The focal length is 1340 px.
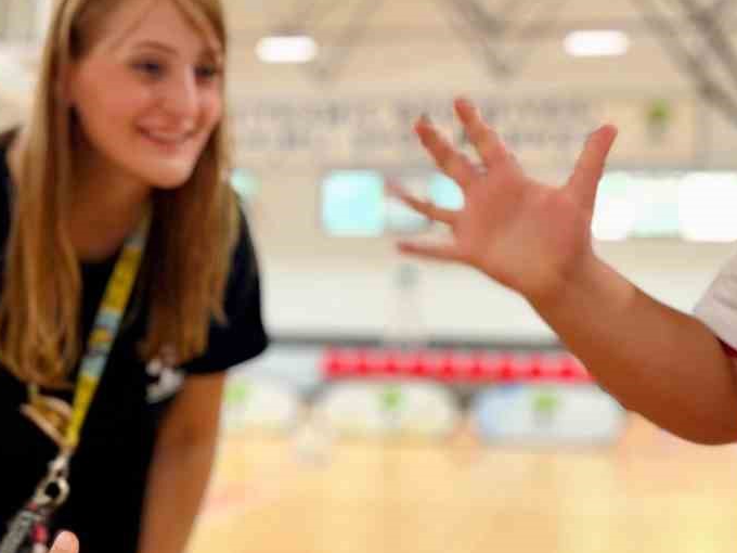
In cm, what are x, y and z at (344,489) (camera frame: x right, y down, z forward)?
(-17, 151, 957)

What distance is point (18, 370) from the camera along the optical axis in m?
1.71

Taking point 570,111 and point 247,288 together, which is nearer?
point 247,288

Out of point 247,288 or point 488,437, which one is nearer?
point 247,288

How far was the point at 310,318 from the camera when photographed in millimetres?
15655

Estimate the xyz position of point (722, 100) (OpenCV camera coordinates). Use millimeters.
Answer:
(3854, -1923, 14659)

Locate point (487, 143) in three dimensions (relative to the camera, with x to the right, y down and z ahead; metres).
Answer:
(0.11, -0.12, 1.24)

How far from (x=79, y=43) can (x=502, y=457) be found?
1070 cm

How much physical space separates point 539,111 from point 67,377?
495 inches

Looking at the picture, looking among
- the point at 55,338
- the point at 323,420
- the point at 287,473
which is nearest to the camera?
the point at 55,338

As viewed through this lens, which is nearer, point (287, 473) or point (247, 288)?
point (247, 288)

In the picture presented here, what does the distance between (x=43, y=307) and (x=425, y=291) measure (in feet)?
45.1

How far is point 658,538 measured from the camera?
25.0ft

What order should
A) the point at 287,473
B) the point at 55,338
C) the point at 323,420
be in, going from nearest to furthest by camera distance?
the point at 55,338 → the point at 287,473 → the point at 323,420

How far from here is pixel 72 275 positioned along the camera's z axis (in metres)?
1.73

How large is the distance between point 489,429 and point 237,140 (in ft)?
13.2

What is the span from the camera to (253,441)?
1289 centimetres

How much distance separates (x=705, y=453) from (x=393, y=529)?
583cm

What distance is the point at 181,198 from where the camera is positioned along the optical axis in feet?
6.02

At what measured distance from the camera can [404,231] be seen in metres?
14.7

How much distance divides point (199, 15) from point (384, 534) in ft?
20.0

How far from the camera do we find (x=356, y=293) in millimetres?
15610

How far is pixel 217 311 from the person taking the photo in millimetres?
1879
